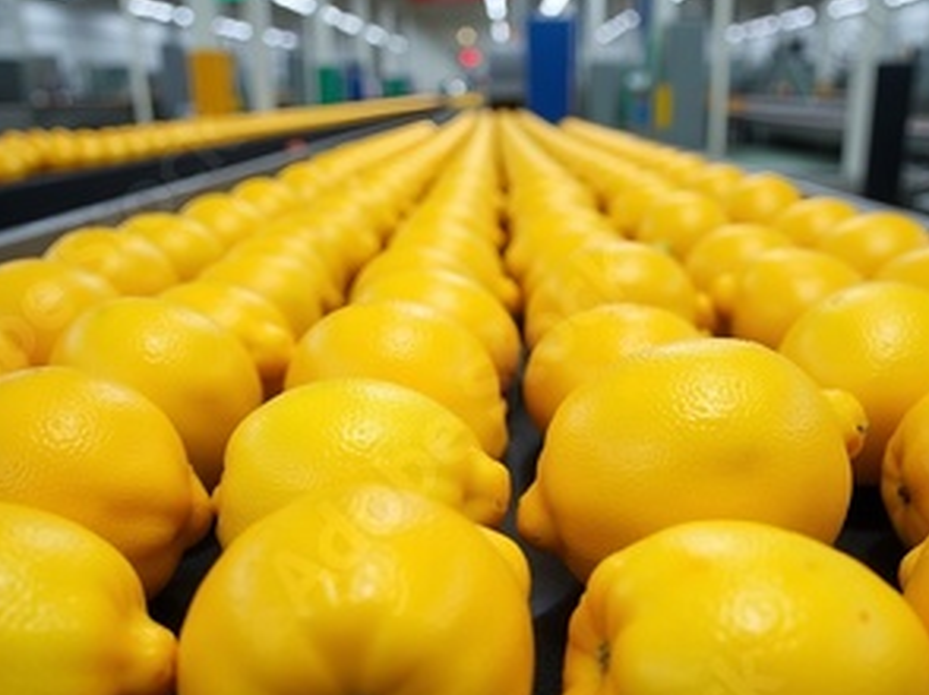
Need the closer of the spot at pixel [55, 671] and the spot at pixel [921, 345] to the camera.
The spot at pixel [55, 671]
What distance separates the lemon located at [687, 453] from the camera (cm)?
26.9 cm
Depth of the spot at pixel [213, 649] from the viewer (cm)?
24.8 cm
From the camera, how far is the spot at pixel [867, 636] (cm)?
24.8 cm
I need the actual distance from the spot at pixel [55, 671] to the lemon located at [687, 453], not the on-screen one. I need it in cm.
16.8 cm
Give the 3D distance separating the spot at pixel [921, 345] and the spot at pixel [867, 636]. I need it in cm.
9.4 cm
